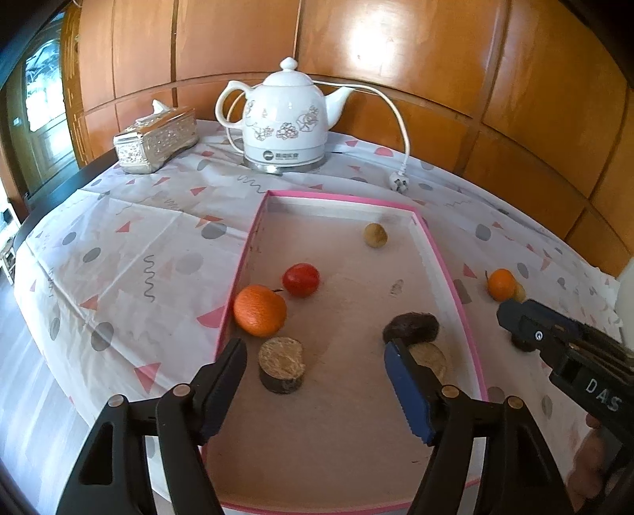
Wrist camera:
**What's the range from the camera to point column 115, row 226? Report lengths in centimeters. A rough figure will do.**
26 cm

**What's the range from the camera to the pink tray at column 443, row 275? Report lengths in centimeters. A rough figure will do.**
21 cm

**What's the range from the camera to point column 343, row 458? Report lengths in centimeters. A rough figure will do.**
13 cm

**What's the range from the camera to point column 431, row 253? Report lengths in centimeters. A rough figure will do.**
24 cm

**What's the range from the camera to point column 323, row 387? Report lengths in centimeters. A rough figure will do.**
16 cm

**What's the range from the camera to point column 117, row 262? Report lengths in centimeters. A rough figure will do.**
22 cm

